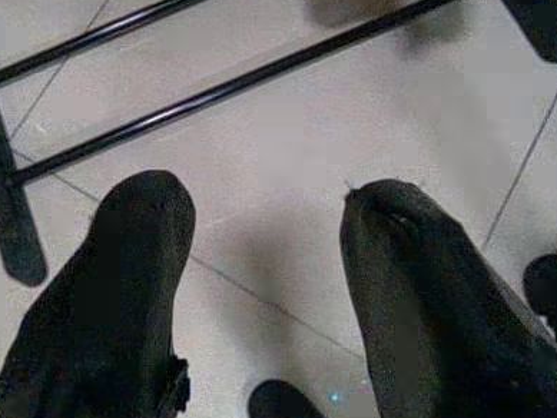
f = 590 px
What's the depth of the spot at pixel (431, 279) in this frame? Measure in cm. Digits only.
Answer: 7.4
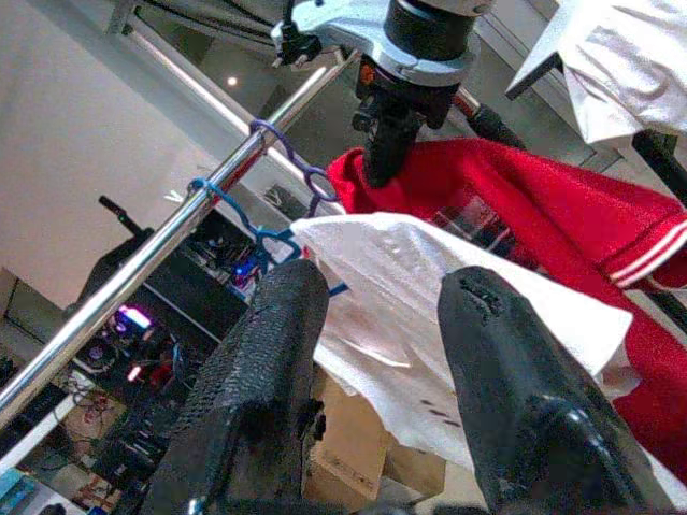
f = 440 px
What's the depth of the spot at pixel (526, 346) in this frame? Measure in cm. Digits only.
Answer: 6.8
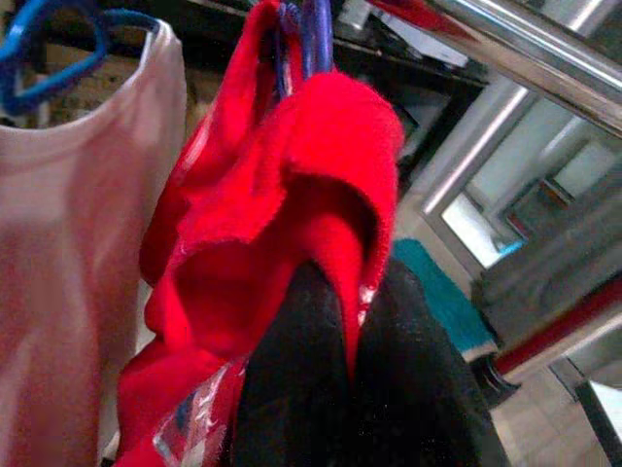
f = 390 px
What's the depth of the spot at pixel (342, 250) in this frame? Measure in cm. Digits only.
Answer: 6.9
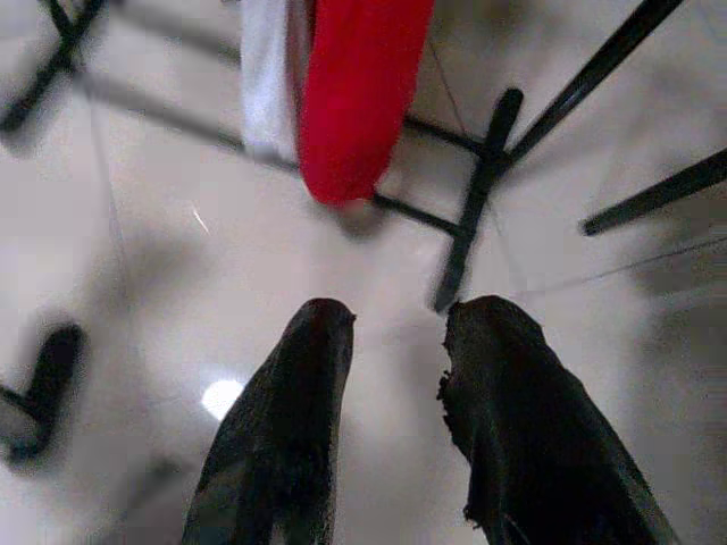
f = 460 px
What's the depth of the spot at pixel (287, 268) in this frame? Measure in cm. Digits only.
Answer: 67.2
